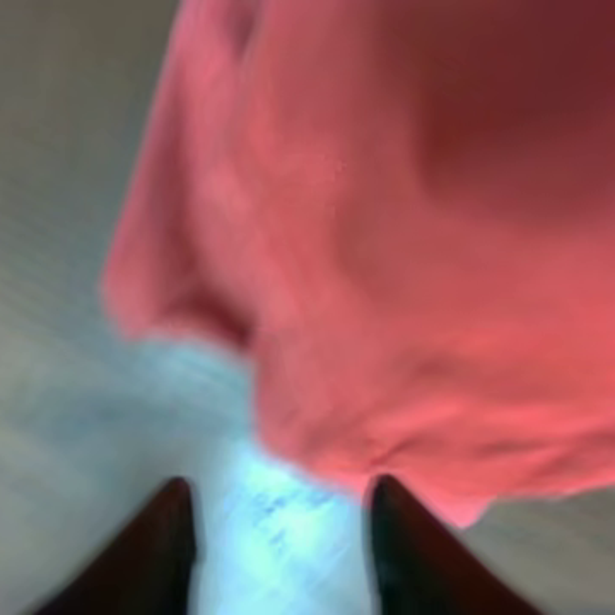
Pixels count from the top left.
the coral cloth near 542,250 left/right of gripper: right
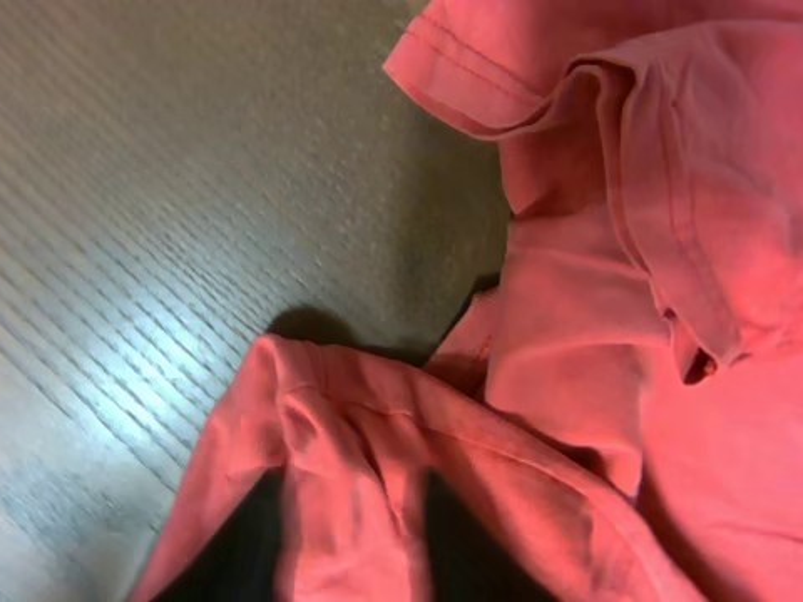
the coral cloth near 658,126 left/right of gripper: right
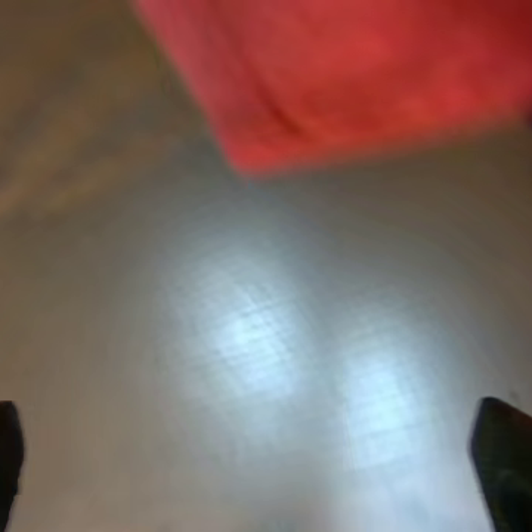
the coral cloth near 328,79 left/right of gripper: right
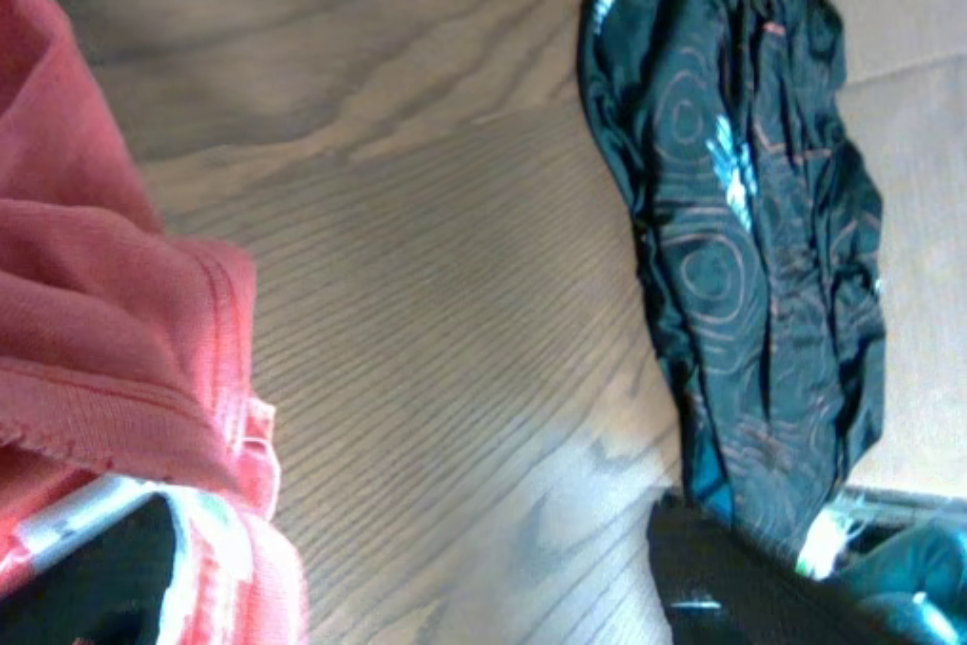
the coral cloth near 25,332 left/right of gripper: left
